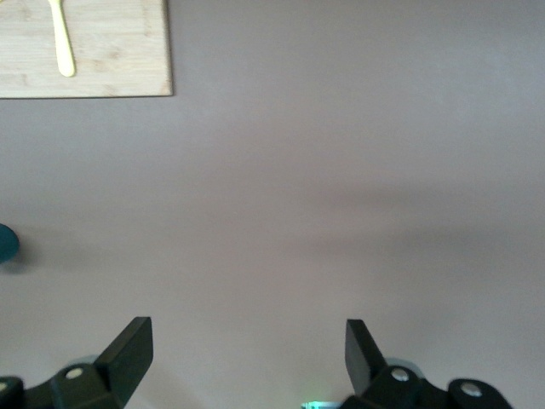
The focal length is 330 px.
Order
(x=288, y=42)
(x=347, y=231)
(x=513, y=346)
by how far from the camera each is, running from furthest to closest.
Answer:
(x=513, y=346)
(x=347, y=231)
(x=288, y=42)

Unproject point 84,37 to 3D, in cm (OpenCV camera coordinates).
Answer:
(-30.0, -26.6, 51.5)

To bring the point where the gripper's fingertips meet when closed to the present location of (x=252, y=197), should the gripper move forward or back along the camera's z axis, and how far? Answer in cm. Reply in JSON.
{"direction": "forward", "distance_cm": 42.3}

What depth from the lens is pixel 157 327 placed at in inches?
25.74

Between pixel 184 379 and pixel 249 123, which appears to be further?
pixel 184 379

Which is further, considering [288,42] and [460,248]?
[460,248]

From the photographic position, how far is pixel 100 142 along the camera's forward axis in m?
0.570

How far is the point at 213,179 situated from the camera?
0.581 m

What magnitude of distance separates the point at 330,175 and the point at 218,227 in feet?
0.726

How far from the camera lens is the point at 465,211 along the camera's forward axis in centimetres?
58.2

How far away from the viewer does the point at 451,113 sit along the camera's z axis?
21.42 inches

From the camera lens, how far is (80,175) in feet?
1.917

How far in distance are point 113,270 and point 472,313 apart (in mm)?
694

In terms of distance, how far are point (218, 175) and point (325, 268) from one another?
26.0cm

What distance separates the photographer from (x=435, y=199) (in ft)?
1.898

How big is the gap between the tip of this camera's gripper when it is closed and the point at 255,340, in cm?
53.5

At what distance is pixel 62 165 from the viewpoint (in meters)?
0.581

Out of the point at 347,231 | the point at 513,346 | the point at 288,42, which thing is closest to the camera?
the point at 288,42

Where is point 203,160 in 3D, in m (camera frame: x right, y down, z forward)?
(-0.123, -0.079, 0.574)

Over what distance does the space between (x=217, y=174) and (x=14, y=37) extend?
38.2cm

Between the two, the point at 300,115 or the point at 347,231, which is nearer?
the point at 300,115

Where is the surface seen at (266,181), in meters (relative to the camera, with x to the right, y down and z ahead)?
(-0.013, -0.043, 0.579)

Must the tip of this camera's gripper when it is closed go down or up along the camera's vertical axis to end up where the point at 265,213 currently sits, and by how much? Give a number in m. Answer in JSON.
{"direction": "up", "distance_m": 0.046}

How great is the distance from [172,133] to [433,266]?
0.528 metres

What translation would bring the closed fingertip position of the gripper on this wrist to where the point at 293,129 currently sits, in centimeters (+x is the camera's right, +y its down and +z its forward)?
(4.3, -18.8, 39.4)

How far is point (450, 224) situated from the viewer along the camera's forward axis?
0.589m

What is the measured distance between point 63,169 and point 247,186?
330 millimetres
